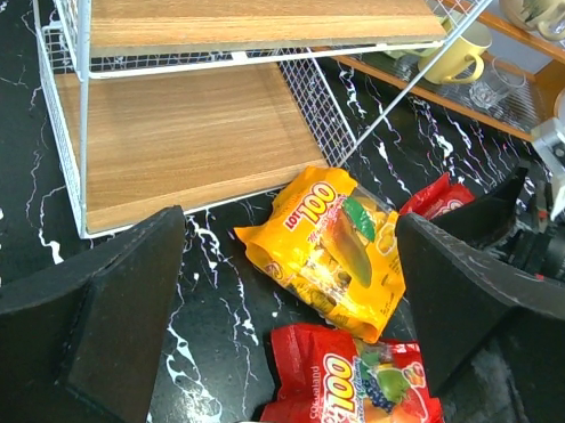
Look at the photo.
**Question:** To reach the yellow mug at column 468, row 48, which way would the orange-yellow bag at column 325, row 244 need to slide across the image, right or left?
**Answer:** Right

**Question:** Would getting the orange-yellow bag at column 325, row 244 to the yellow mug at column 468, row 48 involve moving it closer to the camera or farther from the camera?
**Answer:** Farther

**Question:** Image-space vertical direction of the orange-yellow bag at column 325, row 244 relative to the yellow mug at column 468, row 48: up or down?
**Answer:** Down

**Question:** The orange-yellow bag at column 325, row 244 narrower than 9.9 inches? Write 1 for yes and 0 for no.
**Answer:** 1

